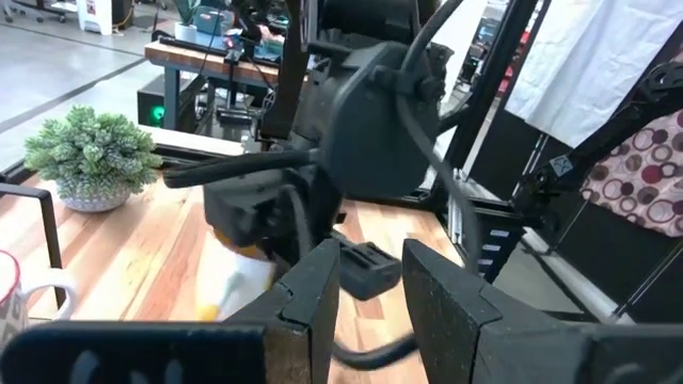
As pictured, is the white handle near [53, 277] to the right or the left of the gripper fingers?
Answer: left
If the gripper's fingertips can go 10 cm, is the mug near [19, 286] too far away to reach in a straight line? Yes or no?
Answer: yes
